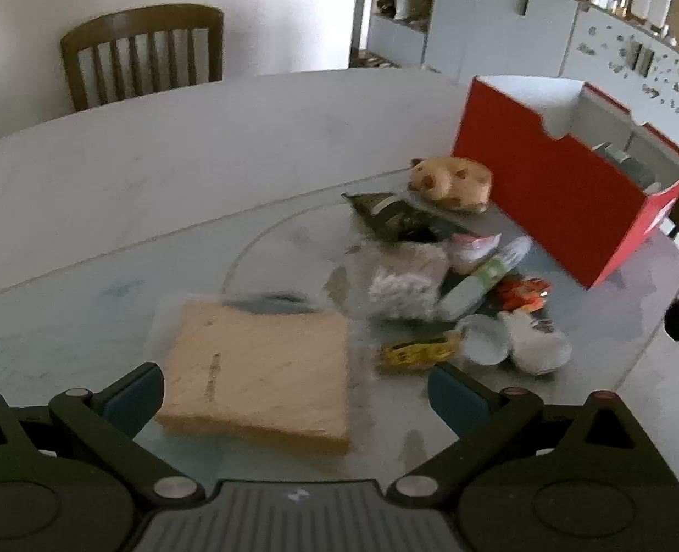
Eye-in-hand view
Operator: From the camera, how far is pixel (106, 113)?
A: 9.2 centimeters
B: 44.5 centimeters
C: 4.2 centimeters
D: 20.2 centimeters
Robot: B
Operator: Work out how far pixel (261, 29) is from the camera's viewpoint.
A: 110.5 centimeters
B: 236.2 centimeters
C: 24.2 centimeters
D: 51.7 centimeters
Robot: A
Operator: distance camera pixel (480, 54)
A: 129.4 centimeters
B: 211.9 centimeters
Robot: B
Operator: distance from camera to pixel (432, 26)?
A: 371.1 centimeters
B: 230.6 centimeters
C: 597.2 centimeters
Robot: B
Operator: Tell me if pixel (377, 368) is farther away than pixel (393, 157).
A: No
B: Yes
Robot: A
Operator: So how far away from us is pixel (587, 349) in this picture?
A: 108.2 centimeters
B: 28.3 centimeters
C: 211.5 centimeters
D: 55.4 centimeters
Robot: B
